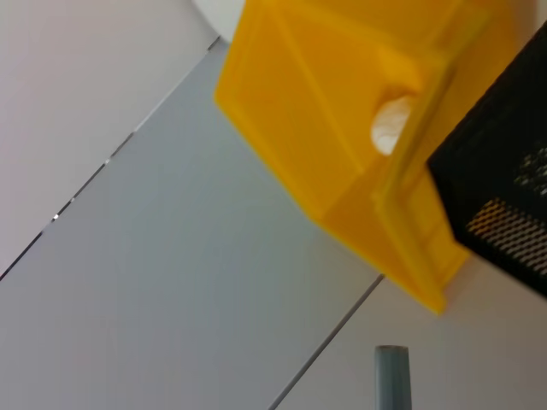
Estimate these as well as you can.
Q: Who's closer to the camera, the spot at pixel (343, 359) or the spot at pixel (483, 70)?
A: The spot at pixel (483, 70)
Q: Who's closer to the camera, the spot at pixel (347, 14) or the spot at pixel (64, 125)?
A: The spot at pixel (347, 14)
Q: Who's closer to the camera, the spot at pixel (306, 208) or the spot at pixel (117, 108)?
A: The spot at pixel (306, 208)
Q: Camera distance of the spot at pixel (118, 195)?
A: 64.5 centimeters
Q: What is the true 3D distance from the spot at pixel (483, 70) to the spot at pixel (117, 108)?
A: 51.0 centimeters
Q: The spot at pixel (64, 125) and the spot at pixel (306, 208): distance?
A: 35.4 centimeters
